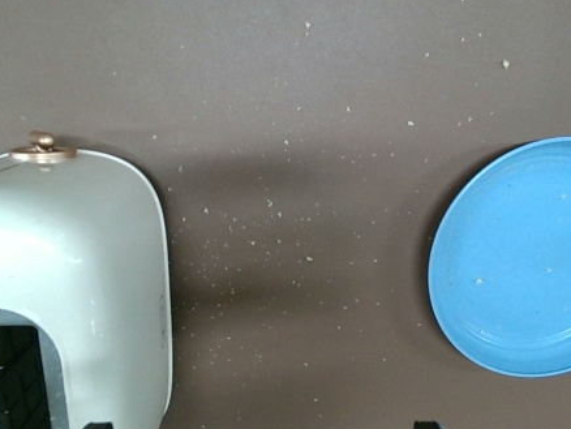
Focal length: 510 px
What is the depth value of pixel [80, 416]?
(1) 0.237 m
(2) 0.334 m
(1) 0.237 m
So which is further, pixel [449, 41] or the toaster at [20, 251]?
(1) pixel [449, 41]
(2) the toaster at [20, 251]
(1) pixel [449, 41]
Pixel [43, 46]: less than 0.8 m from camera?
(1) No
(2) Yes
(2) Yes
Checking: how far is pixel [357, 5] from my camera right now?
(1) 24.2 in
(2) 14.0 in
(2) 14.0 in
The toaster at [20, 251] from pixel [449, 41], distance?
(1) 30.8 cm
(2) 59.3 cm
(1) 30.8 cm
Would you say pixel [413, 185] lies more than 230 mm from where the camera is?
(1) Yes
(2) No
(1) Yes
